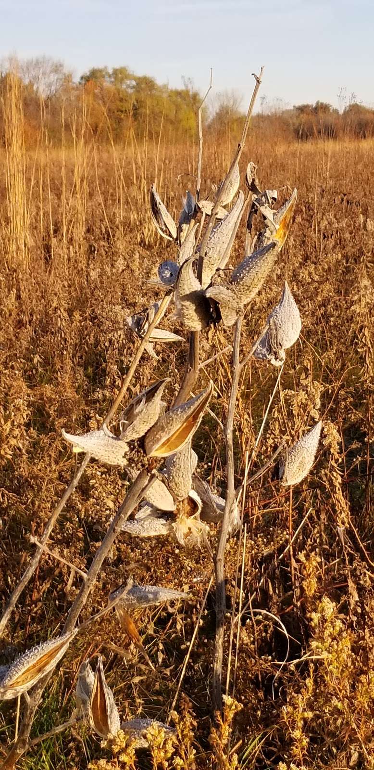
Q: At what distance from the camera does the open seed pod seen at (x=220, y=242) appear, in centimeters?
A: Roughly 83.1 cm.
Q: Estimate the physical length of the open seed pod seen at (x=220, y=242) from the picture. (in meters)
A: Looks like 0.090 m.
